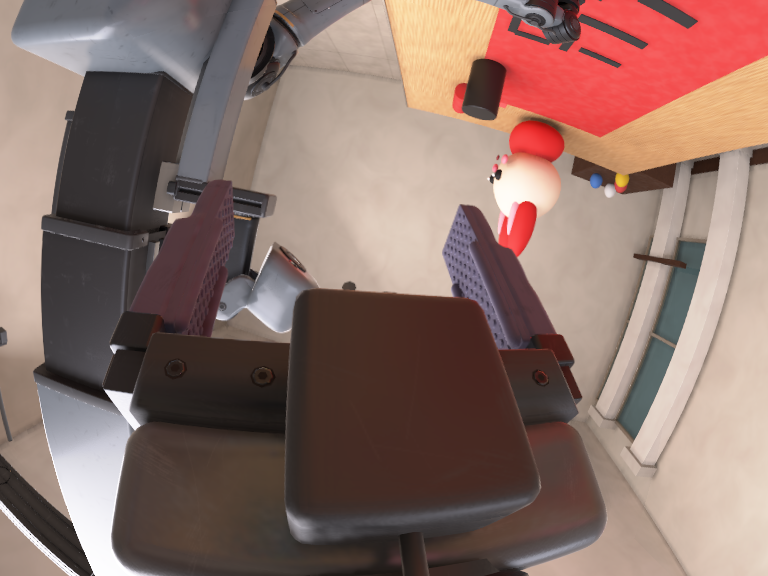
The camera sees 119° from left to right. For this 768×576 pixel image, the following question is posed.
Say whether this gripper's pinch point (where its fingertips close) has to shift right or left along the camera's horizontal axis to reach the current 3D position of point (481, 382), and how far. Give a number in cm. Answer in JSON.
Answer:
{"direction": "right", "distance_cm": 3.0}

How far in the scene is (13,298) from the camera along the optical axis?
1325mm

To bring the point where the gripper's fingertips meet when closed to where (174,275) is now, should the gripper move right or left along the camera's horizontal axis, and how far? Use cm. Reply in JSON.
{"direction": "left", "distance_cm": 4.2}

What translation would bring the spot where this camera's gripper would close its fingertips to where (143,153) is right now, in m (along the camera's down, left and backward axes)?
(-0.103, 0.221, -0.141)

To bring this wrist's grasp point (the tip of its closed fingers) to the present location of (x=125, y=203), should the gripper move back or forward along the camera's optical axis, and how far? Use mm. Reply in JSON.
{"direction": "forward", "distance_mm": 144}

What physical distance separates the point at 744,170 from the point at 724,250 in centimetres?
73.4

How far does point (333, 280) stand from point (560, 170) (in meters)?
2.74

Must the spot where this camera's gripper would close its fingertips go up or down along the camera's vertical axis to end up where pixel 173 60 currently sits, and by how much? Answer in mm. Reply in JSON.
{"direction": "up", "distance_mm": 187}

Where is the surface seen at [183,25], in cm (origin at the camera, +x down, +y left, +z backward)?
(-22.6, 17.2, -22.9)

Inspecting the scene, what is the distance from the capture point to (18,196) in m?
1.23

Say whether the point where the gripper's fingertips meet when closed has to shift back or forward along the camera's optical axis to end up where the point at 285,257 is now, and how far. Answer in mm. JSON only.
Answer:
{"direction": "forward", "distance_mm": 218}

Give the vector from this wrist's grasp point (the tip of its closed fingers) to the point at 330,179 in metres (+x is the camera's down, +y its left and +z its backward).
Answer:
(-1.131, 0.556, -3.667)

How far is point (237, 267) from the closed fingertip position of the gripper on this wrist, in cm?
25.5

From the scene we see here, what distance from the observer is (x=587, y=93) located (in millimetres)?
1181

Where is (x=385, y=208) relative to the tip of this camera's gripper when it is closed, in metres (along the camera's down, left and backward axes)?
(-0.799, -0.032, -3.647)

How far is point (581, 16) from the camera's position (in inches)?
28.48

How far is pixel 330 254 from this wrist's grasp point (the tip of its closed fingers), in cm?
385.4

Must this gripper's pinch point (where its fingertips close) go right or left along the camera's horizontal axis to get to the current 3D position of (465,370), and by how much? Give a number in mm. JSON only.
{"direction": "right", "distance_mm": 28}

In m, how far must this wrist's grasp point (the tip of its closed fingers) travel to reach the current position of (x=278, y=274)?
0.22

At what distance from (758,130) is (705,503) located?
250.8 cm
